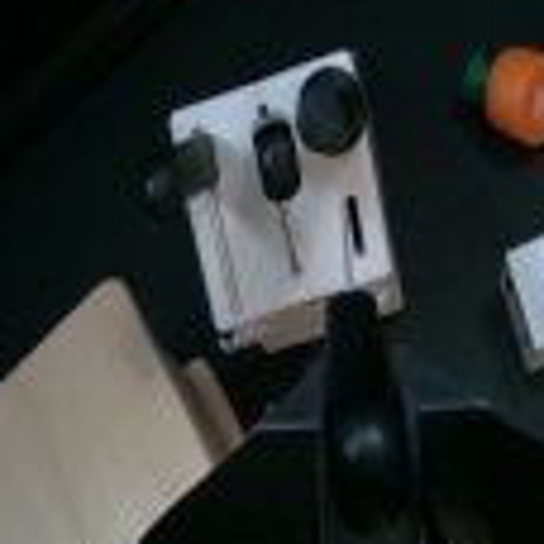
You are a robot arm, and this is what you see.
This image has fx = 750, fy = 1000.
Find the distance between the spot at pixel (193, 88) and the camera. A rough figure will do. Write numbers in words.
Forty-five centimetres.
Camera distance of the spot at pixel (450, 169)? A rough figure will do. Write numbers in words.
Thirty-nine centimetres.
Compute the depth of the spot at pixel (312, 145) in camera coordinates. A rough figure will do. Write numbers in words.
Thirty-four centimetres.
Which of the spot at pixel (45, 532) and the spot at pixel (16, 279) is the camera farther from?
The spot at pixel (16, 279).
the depth at the spot at pixel (136, 436)? A rough figure will do. Write numbers in words.
Thirty-one centimetres.
